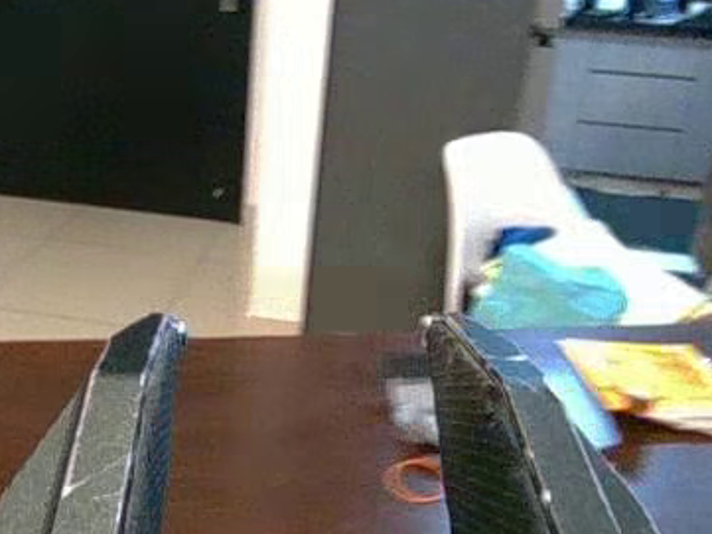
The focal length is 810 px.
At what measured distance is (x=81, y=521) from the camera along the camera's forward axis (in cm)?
7.0

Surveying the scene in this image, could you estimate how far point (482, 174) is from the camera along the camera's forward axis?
122.4 cm

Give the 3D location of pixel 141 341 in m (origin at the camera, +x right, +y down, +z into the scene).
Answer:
(-0.026, 0.009, 0.096)

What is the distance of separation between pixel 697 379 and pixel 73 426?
634mm

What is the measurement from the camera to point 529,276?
114.1 centimetres

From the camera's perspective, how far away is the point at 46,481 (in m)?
0.078

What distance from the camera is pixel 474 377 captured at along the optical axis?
9.4cm

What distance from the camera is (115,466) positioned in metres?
0.075

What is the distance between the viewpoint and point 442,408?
11.2cm

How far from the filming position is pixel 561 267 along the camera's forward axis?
116.8cm

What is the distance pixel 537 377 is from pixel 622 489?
1.8cm

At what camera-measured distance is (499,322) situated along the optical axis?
3.638 feet

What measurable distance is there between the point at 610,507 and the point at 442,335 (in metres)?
0.036

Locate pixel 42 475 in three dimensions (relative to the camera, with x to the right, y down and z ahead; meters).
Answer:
(-0.032, 0.022, 0.080)

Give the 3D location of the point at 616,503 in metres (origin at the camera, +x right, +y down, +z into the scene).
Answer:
(0.024, 0.022, 0.080)
